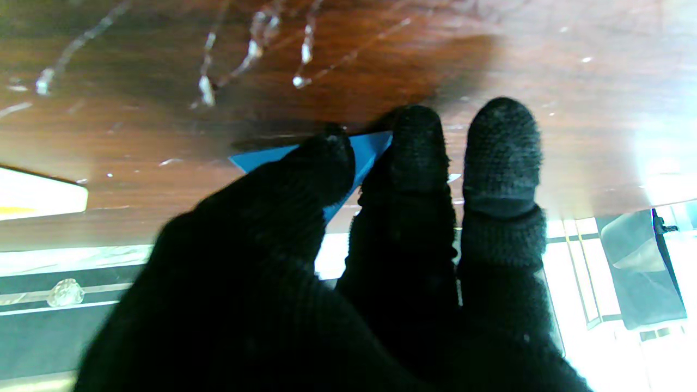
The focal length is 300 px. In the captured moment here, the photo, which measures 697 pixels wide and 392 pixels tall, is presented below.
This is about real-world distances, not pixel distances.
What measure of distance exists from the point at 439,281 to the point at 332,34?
0.079 m

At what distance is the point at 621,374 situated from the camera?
55.5cm

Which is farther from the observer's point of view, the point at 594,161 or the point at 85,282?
the point at 85,282

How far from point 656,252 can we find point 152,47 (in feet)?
3.027

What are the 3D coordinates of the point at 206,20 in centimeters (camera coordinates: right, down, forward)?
(-2.9, -3.5, 6.0)

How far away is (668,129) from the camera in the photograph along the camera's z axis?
0.138 meters

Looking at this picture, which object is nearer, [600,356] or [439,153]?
[439,153]

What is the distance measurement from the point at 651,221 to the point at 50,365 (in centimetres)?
113.1

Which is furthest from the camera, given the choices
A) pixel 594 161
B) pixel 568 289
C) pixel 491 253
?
pixel 568 289

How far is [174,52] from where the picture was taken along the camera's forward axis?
0.068 m

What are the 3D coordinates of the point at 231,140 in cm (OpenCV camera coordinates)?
(-4.6, -2.0, 11.4)

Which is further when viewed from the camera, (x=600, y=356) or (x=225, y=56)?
(x=600, y=356)

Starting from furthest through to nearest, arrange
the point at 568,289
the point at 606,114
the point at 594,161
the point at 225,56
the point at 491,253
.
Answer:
the point at 568,289, the point at 594,161, the point at 606,114, the point at 491,253, the point at 225,56

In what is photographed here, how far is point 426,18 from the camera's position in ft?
0.210

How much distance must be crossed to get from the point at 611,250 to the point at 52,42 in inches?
33.98

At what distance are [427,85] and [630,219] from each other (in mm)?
832

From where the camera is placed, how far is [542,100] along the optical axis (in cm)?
10.3

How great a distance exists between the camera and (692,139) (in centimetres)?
15.7

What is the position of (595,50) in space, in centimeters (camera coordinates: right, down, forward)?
(6.4, -3.7, 7.7)

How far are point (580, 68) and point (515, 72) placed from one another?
1.9cm

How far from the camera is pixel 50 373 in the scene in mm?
412

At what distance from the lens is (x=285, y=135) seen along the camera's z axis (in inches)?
4.46

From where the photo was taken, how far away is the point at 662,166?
211 mm
